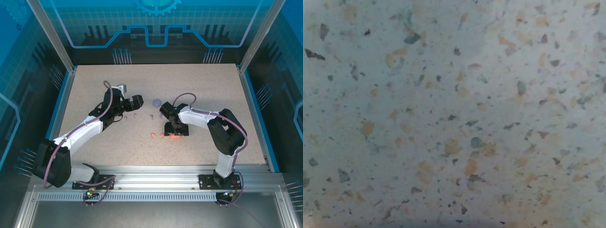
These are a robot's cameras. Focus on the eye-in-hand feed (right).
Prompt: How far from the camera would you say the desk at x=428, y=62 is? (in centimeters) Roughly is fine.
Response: Approx. 7cm

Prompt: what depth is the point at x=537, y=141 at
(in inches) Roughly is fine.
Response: Approx. 3in

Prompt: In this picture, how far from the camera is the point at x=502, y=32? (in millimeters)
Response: Approx. 74mm

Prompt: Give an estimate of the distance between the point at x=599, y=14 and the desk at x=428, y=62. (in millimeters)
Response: Approx. 37mm

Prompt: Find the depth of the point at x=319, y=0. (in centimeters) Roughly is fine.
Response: Approx. 7cm

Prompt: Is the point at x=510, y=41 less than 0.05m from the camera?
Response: No

